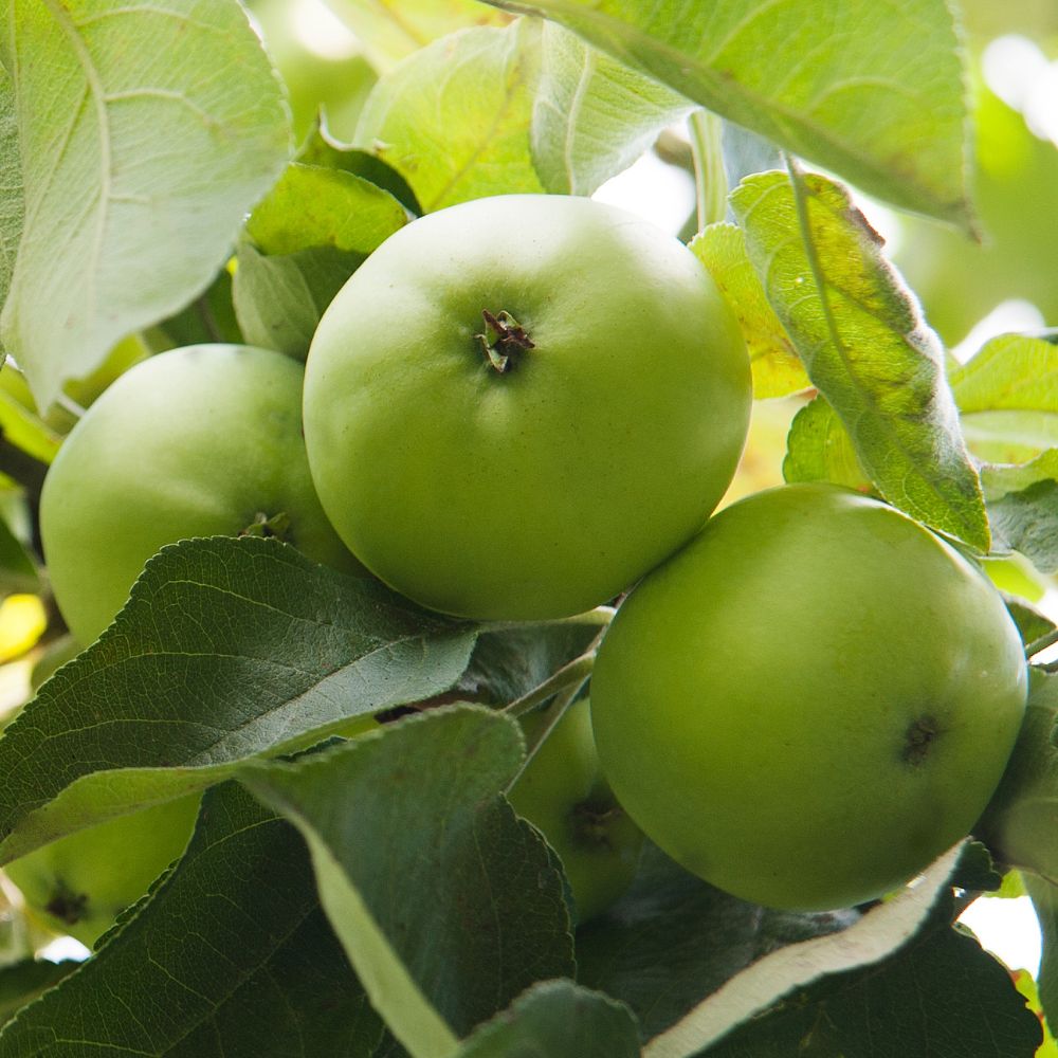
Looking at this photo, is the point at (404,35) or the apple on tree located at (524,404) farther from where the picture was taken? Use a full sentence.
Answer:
Measured from the camera, the farther of the point at (404,35) and the apple on tree located at (524,404) is the point at (404,35).
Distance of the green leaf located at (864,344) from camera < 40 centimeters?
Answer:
yes
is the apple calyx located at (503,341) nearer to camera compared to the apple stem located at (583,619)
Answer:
yes
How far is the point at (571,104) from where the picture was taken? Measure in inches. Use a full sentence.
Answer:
Along the camera's viewing axis, the point at (571,104) is 14.1 inches out.
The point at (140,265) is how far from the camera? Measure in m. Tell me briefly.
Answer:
The point at (140,265) sits 0.277 meters from the camera.
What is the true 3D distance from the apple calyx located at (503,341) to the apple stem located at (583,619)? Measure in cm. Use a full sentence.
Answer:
From the apple calyx located at (503,341) to the apple stem located at (583,619) it is 7.9 centimeters.
